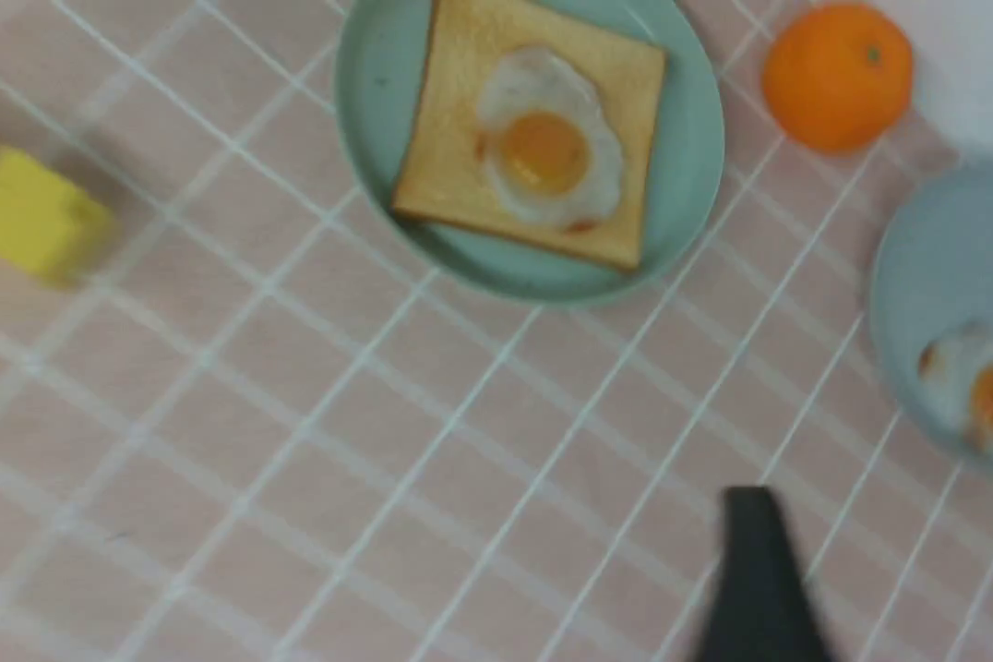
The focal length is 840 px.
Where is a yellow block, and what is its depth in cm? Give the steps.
Pixel: (55, 227)
Endpoints: (10, 262), (63, 178)
Size in the image = √((63 - 10)² + (262 - 178)²) = 99 px
True size ≈ 3.5 cm
Distance = focal length × true size / size in the image = 840 × 3.5 / 99 = 29.7 cm
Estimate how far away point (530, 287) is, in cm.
39.4
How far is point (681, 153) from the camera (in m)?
0.427
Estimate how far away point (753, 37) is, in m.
0.459
